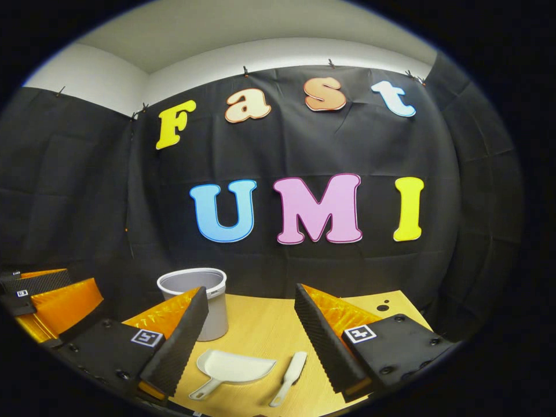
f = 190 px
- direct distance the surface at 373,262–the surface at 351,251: 10.2 centimetres.
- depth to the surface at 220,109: 59.7 centimetres.
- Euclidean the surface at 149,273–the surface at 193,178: 56.3 centimetres.
